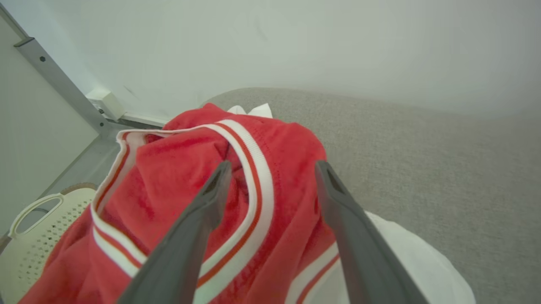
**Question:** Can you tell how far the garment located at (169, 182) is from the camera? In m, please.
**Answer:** 0.141

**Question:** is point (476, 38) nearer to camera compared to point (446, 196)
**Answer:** No.

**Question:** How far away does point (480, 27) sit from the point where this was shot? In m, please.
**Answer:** 0.251

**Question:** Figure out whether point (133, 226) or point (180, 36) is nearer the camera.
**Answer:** point (133, 226)

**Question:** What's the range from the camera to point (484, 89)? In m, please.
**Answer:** 0.299

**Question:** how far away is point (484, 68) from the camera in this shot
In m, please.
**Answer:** 0.281

